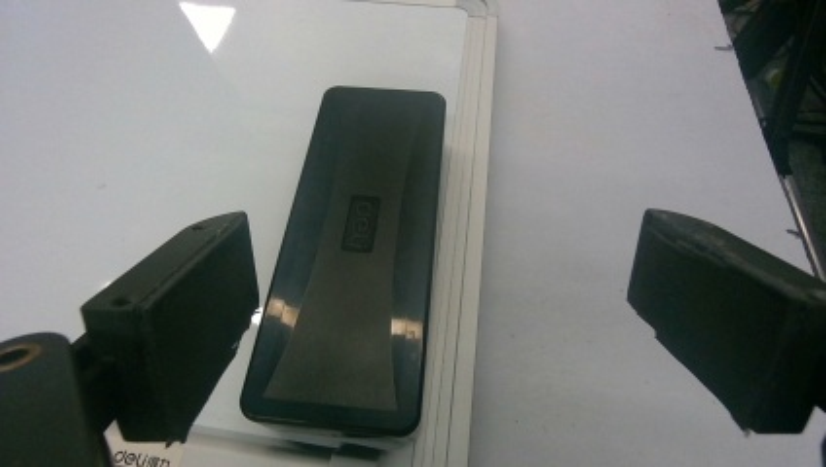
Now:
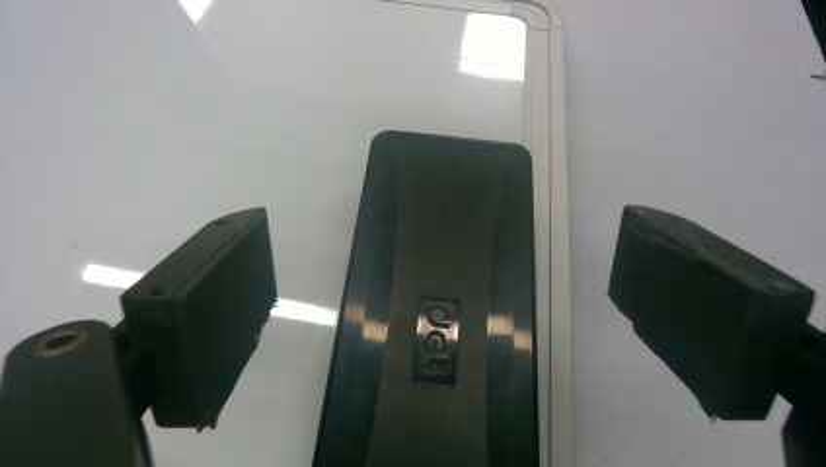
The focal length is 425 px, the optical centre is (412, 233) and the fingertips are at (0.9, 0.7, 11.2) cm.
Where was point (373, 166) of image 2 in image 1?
[321, 117]
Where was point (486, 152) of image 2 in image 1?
[409, 99]
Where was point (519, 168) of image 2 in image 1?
[433, 110]
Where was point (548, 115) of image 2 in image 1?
[479, 81]
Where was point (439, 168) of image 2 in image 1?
[372, 112]
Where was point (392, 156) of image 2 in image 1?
[336, 108]
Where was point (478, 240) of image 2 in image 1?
[397, 161]
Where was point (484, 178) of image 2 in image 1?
[405, 120]
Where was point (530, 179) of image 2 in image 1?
[443, 119]
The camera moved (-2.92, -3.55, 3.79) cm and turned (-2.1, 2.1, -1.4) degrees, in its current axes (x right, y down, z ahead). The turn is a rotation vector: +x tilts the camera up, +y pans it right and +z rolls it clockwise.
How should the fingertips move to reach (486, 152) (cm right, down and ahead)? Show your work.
Match in image 1: (409, 99)
Lens distortion: small
Corrected for the turn = (409, 99) rotated by (2.1, -2.1, 1.4) degrees = (397, 81)
Shift in x = 397 - 486 = -89 px
Pixels from centre = 397 - 412 = -15 px
Depth = (focal length · move right - pixels from centre · move ahead) / shift = (425 · (-2.92) - (-15) · 3.79) / (-89) = (-1241 - (-56.85)) / (-89) = -1184.15 / (-89) = 13.3 cm
Right of the camera = (x - centre x) · depth / focal length = (486 - 412) · 13.3 / 425 = 2.3 cm
Down from the camera = (y - centre y) · depth / focal length = (152 - 233) · 13.3 / 425 = -2.5 cm
Offset = (right, down, depth) - fingertips = (2.3, -2.5, 13.3) - (0.9, 0.7, 11.2) = (1.4, -3.2, 2.1) cm
Between the fingers? no
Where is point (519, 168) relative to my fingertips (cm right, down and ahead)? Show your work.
Match in image 1: (433, 110)
Lens distortion: small
Corrected for the turn = (433, 110) rotated by (2.1, -2.1, 1.4) degrees = (421, 93)
Shift in x = 421 - 519 = -98 px
Pixels from centre = 421 - 412 = 9 px
Depth = (focal length · move right - pixels from centre · move ahead) / shift = (425 · (-2.92) - 9 · 3.79) / (-98) = (-1241 - 34.11) / (-98) = -1275.11 / (-98) = 13.0 cm
Right of the camera = (x - centre x) · depth / focal length = (519 - 412) · 13.0 / 425 = 3.3 cm
Down from the camera = (y - centre y) · depth / focal length = (168 - 233) · 13.0 / 425 = -2.0 cm
Offset = (right, down, depth) - fingertips = (3.3, -2.0, 13.0) - (0.9, 0.7, 11.2) = (2.4, -2.7, 1.8) cm
Between the fingers? no
